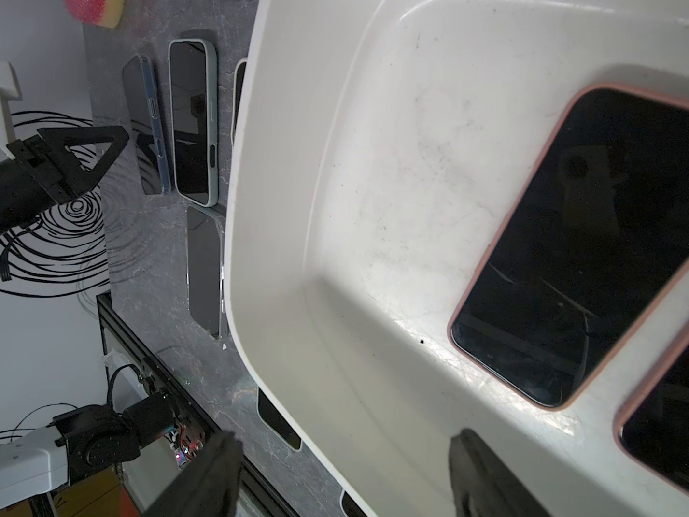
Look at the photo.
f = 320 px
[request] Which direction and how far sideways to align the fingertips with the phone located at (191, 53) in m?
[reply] Something like 0.153 metres to the left.
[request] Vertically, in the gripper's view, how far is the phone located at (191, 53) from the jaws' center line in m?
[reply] 0.116 metres up in the tool frame.
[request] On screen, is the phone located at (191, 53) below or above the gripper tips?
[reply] The phone located at (191, 53) appears above the gripper tips in the 2D image.
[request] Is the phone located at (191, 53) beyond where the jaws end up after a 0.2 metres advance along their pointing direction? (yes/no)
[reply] yes
